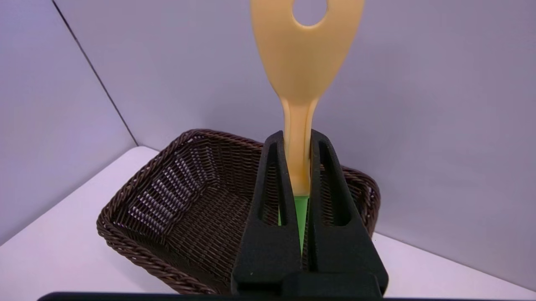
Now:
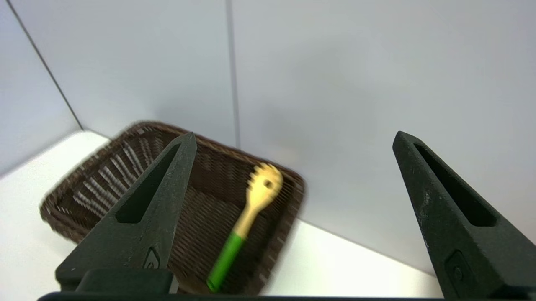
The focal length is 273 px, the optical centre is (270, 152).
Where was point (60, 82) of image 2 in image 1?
[115, 101]
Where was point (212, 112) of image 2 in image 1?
[262, 111]
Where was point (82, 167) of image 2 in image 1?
[134, 179]
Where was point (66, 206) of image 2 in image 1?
[120, 220]
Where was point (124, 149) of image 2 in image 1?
[174, 158]
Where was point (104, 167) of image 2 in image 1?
[156, 178]
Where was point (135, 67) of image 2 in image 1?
[180, 73]
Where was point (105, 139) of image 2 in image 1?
[156, 153]
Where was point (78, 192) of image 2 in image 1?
[132, 205]
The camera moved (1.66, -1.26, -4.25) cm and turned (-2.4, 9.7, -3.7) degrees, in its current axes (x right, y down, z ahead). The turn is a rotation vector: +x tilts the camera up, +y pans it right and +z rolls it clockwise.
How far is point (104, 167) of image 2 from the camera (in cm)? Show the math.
Same point in image 1: (156, 178)
Lens distortion: small
With the camera's turn undone = (156, 178) rotated by (2.4, -9.7, 3.7) degrees = (96, 159)
Parallax in x = 96 - 104 = -8 px, too small to triangulate
Depth by eye ≈ 39.1 cm
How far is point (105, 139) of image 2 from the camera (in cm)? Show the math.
Same point in image 1: (156, 153)
Lens distortion: small
With the camera's turn undone = (156, 153) rotated by (2.4, -9.7, 3.7) degrees = (97, 131)
Parallax in x = 97 - 105 = -8 px, too small to triangulate
Depth by eye ≈ 56.2 cm
